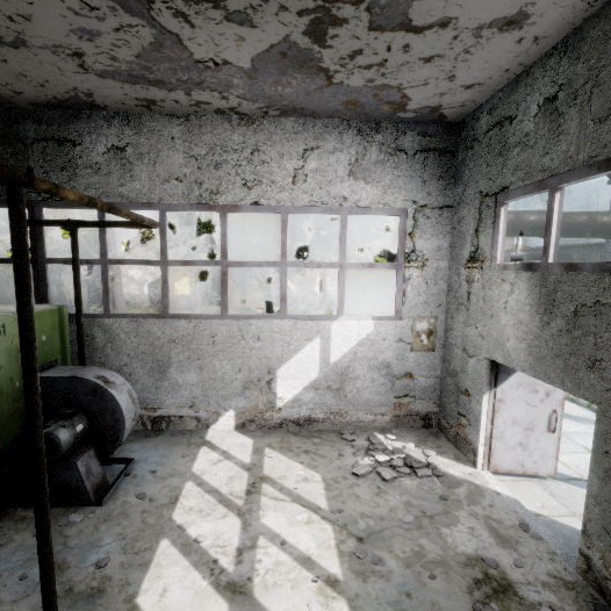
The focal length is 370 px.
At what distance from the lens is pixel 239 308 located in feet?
101

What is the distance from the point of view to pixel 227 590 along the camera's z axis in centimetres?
425

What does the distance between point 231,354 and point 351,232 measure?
7.72 meters

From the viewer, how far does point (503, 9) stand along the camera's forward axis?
185 inches

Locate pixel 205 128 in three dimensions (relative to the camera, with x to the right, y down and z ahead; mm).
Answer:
(-2121, -3685, 7841)

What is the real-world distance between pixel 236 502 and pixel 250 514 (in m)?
0.38

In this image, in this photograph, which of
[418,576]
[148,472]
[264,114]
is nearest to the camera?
[418,576]

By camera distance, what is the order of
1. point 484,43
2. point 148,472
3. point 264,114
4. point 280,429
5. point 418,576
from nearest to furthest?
1. point 418,576
2. point 484,43
3. point 148,472
4. point 264,114
5. point 280,429

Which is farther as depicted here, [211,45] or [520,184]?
[520,184]

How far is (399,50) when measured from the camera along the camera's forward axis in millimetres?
5537

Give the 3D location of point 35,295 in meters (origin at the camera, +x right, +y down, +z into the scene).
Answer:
(-5.92, -0.20, 7.96)

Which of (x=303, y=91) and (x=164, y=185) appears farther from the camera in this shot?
(x=164, y=185)

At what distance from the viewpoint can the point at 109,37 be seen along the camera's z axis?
5207 mm

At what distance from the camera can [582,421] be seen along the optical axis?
9855 mm

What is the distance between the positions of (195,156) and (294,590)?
7.76 m

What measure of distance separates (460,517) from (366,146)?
7.16 metres

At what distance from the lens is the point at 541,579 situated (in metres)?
4.59

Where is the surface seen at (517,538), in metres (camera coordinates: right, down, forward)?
(3.01, 3.34, 5.29)

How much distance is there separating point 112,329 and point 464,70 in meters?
8.27

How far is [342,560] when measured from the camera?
4766 millimetres

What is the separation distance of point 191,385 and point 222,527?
367 centimetres

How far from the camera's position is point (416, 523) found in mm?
5532

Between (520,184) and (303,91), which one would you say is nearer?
(520,184)
